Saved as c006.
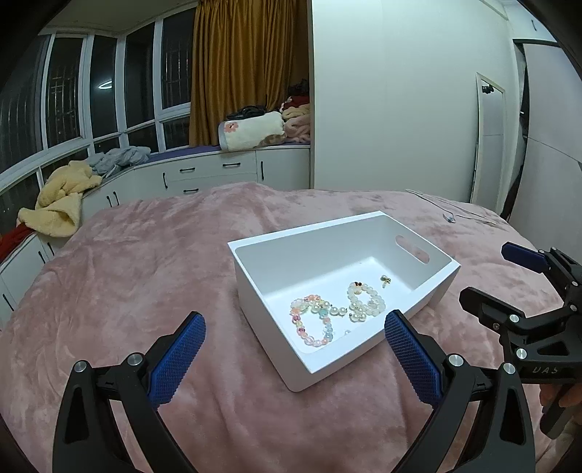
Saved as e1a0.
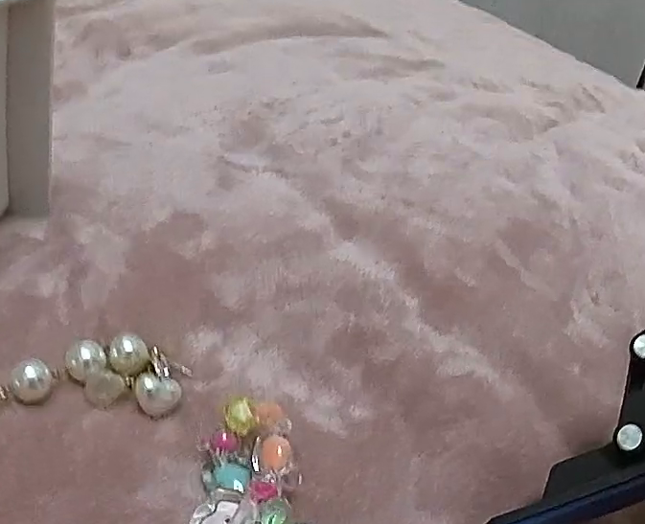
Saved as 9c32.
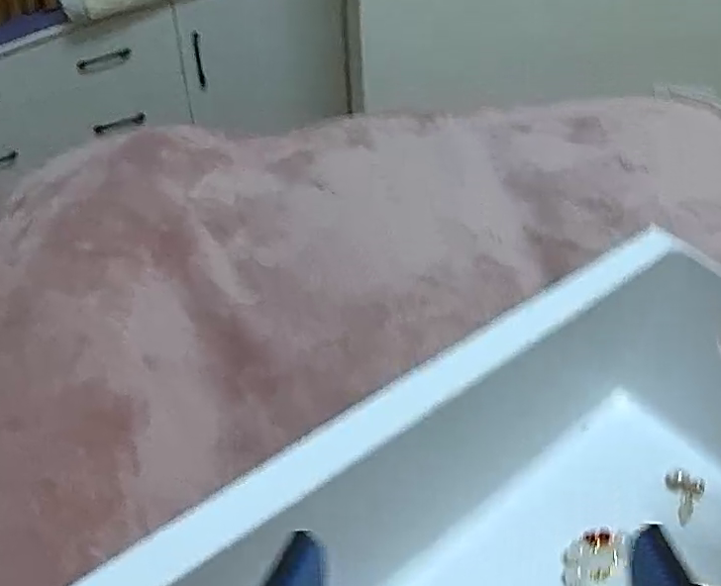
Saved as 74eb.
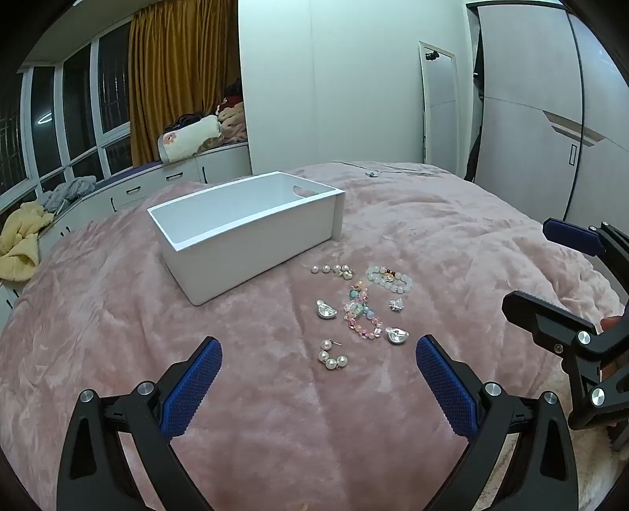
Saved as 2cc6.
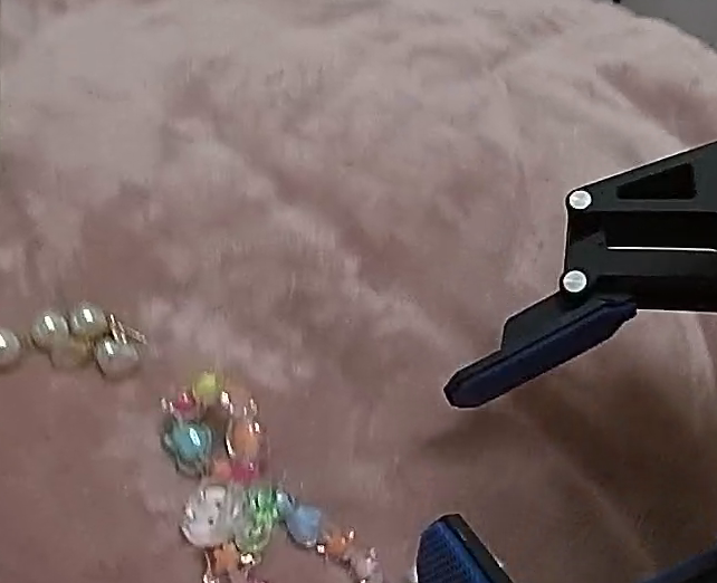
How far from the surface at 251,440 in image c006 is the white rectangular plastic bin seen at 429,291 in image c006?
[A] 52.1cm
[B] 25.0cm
B
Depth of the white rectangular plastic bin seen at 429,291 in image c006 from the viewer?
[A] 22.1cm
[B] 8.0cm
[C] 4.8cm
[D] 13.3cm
A
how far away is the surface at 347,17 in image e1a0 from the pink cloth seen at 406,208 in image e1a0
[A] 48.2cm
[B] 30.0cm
B
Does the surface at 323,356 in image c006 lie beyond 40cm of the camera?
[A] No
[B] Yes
A
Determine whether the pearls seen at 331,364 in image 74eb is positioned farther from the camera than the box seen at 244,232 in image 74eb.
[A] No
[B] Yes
A
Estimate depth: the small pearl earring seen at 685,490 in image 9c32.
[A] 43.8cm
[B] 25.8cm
B
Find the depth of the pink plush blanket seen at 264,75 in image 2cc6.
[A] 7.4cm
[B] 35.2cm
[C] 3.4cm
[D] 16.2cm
B
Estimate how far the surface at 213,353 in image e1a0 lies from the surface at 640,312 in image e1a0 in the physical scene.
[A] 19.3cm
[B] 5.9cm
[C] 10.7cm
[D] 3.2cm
A
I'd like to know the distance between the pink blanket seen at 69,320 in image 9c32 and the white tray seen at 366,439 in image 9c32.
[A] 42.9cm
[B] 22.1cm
B
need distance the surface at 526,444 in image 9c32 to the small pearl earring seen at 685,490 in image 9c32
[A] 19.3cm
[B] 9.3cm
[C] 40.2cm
B
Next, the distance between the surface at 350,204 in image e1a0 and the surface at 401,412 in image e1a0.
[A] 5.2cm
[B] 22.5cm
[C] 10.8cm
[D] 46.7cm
C
